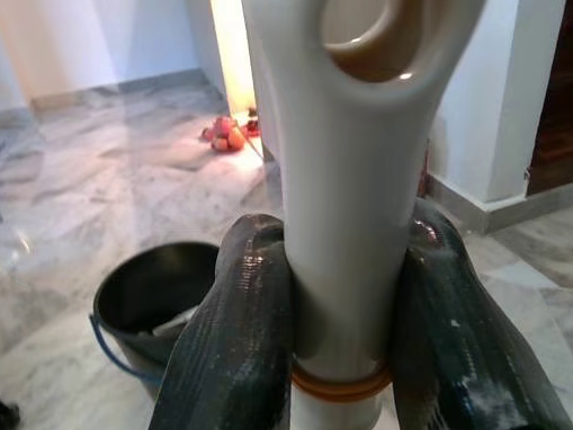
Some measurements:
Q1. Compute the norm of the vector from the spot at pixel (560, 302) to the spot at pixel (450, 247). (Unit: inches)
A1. approximately 48.5 in

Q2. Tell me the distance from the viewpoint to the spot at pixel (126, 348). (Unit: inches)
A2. approximately 33.6 in

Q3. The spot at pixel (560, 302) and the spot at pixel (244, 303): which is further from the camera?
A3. the spot at pixel (560, 302)

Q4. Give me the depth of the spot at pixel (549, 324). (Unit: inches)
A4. approximately 41.4 in

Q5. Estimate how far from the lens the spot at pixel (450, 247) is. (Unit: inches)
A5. approximately 3.0 in

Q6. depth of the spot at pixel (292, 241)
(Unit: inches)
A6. approximately 2.9 in

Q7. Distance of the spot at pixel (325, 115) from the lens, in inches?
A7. approximately 2.4 in

